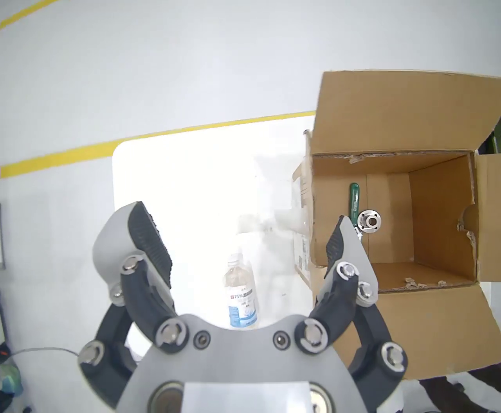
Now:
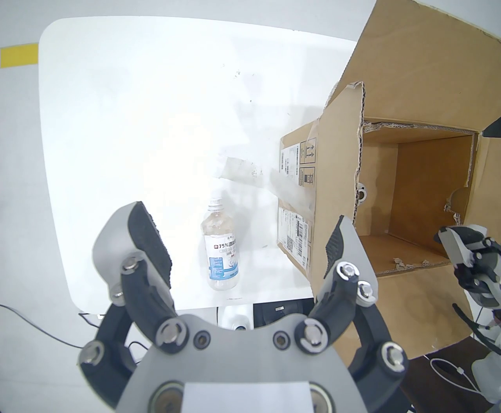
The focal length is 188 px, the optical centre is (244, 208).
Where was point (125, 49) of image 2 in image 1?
[165, 156]
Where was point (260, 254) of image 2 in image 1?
[277, 303]
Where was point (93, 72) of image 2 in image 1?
[145, 173]
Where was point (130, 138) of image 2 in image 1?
[169, 214]
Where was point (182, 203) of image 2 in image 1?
[207, 260]
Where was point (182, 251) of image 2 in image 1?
[209, 301]
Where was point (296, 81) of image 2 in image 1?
[288, 156]
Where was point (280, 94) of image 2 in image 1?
[276, 168]
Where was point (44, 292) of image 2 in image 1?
hidden
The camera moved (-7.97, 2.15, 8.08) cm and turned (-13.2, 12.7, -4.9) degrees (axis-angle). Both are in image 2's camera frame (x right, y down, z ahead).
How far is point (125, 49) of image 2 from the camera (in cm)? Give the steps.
Match in image 1: (165, 156)
Lens distortion: too large to triangulate
Estimated depth: about 31.5 cm
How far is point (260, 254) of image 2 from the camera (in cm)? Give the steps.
Match in image 1: (277, 303)
Lens distortion: small
Corrected for the turn = (277, 303) rotated by (13.2, -12.7, 4.9) degrees = (228, 253)
Shift in x = 228 - 260 = -32 px
Pixels from centre = 228 - 244 = -16 px
Depth = (focal length * move right - pixels from centre * move ahead) / shift = (188 * (-7.97) - (-16) * 8.08) / (-32) = (-1498.36 - (-129.28)) / (-32) = -1369.08 / (-32) = 42.8 cm
